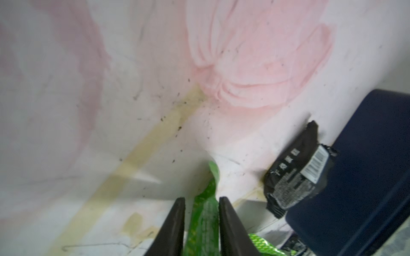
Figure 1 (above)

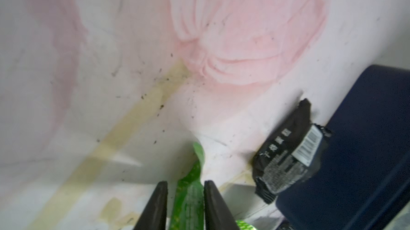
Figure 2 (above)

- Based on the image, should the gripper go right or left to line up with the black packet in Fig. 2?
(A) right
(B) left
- (A)
